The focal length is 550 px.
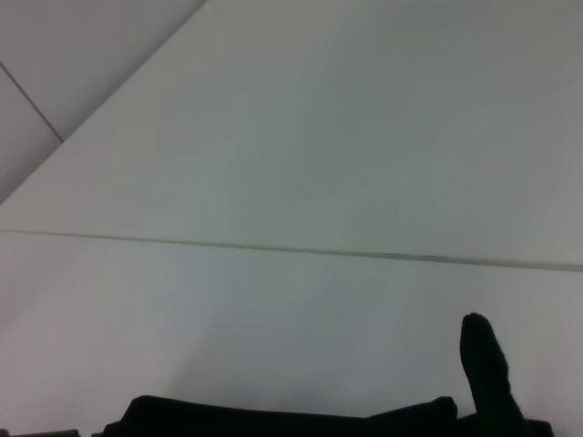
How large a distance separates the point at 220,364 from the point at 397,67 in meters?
0.359

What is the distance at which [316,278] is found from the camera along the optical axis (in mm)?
393

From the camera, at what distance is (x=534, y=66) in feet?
1.562

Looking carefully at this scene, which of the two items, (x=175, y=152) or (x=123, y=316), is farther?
(x=175, y=152)

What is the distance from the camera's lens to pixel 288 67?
2.245 feet

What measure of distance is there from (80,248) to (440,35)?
17.05 inches

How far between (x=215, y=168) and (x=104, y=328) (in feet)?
0.652

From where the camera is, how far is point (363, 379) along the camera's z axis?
1.043 feet

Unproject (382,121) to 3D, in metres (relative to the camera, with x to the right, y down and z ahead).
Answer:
(0.079, -0.091, 0.510)

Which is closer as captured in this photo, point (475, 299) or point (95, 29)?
point (475, 299)

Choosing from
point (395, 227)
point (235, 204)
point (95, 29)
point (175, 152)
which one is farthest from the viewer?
point (95, 29)

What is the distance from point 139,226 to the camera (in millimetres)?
545

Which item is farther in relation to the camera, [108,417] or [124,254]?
[124,254]

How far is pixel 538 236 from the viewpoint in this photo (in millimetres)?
343

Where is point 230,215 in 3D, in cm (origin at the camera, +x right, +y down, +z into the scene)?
(-6.0, -0.5, 49.5)

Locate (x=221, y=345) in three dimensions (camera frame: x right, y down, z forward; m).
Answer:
(-0.052, 0.086, 0.382)

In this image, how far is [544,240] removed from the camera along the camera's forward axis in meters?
0.339

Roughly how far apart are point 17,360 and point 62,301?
62mm

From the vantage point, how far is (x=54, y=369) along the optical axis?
0.436m

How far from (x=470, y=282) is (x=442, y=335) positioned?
0.133 ft

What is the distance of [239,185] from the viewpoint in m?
0.528

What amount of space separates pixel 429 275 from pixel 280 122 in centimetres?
29.0

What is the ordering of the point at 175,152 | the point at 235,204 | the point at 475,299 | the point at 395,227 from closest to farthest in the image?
the point at 475,299
the point at 395,227
the point at 235,204
the point at 175,152
